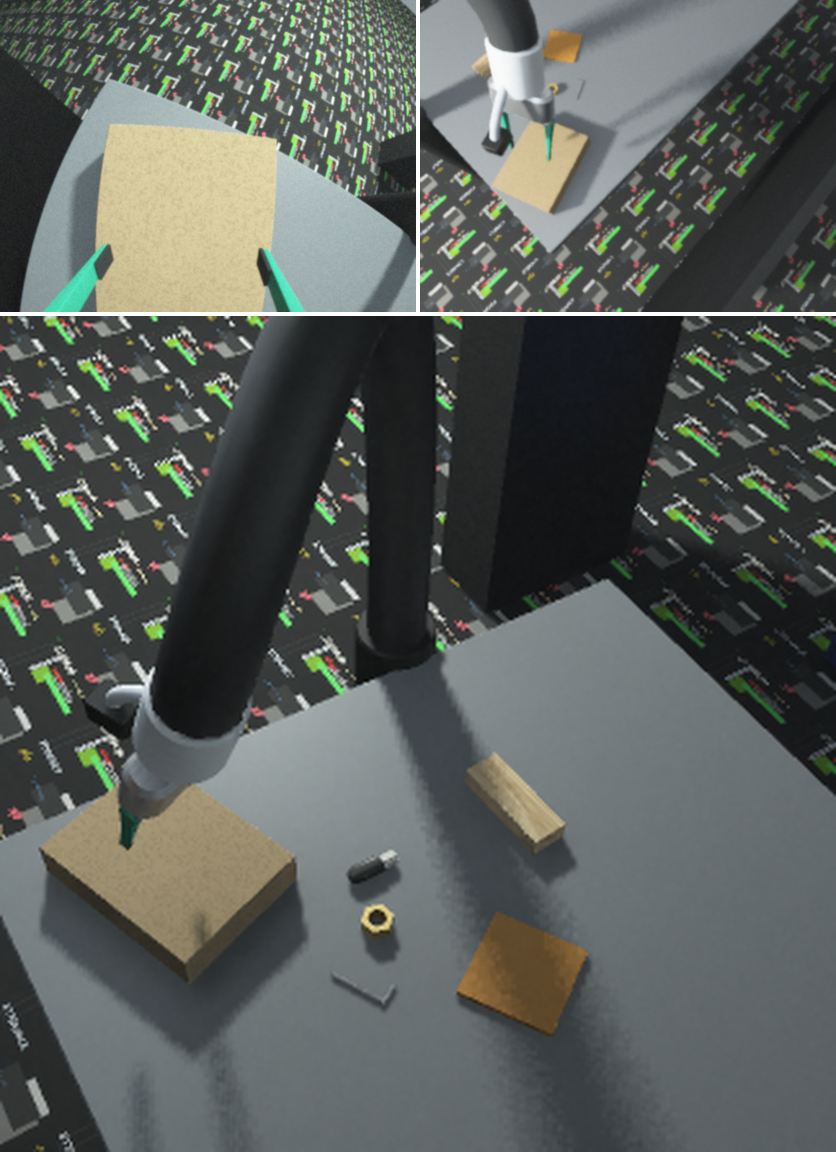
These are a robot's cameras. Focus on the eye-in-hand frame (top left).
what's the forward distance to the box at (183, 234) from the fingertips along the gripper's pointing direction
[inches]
2.0 inches
